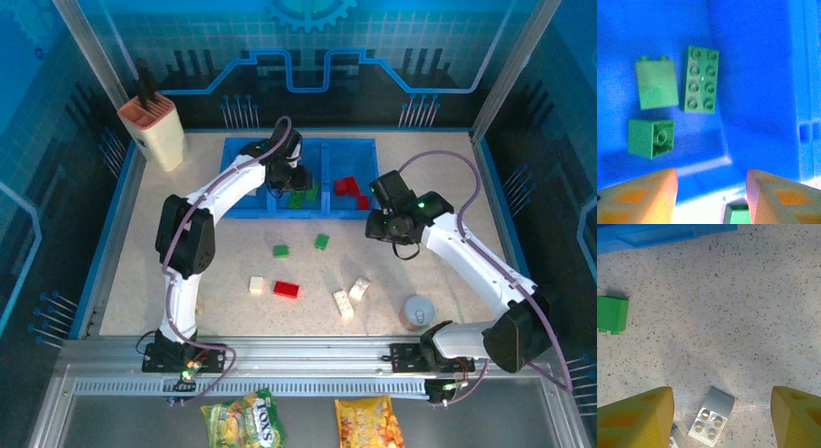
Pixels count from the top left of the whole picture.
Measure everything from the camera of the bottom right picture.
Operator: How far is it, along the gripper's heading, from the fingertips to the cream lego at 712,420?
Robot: 9.4 cm
